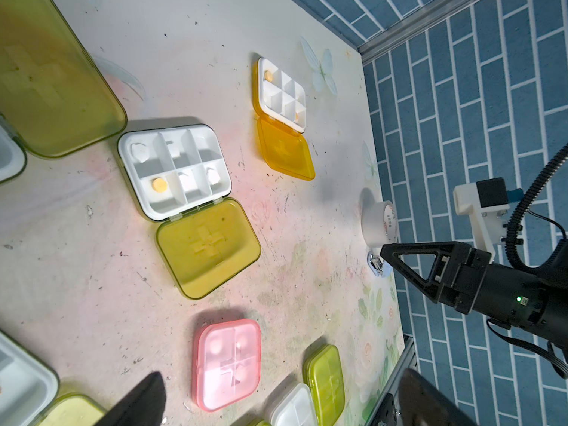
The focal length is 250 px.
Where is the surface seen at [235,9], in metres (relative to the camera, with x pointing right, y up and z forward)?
(-0.061, 0.233, 0.328)

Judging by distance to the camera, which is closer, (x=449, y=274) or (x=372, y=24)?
(x=449, y=274)

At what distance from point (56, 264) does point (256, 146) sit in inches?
8.97

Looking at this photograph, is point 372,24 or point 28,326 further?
point 372,24

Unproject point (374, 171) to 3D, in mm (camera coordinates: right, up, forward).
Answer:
(218, 90, 618)

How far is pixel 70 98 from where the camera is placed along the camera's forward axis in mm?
185

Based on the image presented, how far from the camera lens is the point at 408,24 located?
23.77 inches

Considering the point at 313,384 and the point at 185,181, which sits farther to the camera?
the point at 313,384

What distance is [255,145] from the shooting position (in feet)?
1.068

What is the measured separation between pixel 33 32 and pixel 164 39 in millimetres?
101

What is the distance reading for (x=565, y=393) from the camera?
512 mm

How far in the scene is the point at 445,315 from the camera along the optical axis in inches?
25.24

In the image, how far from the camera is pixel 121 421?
6.4 centimetres

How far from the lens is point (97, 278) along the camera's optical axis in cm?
18.2

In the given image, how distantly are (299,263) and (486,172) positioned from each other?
0.491 m

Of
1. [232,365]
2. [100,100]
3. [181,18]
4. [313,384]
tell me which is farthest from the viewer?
[313,384]

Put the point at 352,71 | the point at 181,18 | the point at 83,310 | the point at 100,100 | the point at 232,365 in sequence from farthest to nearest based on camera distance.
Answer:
the point at 352,71, the point at 181,18, the point at 232,365, the point at 100,100, the point at 83,310

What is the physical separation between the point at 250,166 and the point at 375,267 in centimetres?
36.8

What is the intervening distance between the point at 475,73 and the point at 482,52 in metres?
0.035

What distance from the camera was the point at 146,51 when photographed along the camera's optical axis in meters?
0.236

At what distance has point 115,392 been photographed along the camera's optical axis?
0.586ft

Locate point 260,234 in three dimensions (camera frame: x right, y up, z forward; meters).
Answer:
(-0.030, -0.027, 0.311)

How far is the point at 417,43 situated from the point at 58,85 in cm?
70.5
